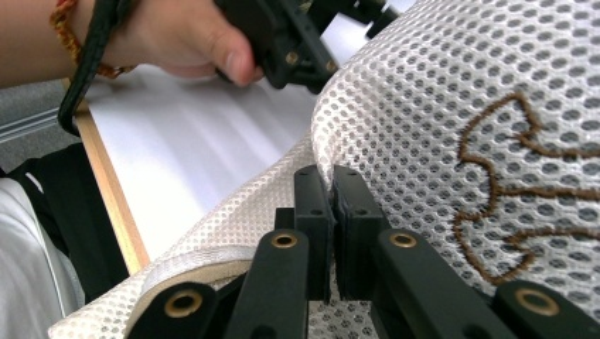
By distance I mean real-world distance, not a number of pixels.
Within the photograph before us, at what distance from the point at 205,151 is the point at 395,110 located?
166 millimetres

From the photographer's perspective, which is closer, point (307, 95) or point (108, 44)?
point (108, 44)

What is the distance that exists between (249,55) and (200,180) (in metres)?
0.096

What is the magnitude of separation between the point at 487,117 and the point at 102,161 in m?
0.243

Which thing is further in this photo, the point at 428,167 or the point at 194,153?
the point at 194,153

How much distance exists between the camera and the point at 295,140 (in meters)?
0.239

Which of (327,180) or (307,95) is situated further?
(307,95)

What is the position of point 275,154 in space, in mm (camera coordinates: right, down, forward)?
(-18, -11, 231)

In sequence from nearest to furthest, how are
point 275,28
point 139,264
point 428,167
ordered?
point 428,167
point 275,28
point 139,264

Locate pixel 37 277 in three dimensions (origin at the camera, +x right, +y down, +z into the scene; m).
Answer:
(-0.174, 0.072, 0.203)

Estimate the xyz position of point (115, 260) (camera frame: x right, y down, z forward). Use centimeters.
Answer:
(-15.4, 7.6, 25.5)

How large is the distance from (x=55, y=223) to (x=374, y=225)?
0.293 metres

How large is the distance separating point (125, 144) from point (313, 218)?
0.207 m

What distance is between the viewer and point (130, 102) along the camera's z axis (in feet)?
0.842

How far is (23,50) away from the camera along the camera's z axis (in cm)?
22.0

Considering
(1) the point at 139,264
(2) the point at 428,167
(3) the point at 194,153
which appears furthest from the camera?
(3) the point at 194,153

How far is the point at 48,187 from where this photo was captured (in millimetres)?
278

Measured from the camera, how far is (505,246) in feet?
0.265

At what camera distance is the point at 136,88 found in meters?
0.266

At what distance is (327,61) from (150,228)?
0.488 ft

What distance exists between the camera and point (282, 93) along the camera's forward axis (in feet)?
0.879

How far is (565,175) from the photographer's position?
2.81 inches

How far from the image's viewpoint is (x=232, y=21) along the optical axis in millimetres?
167
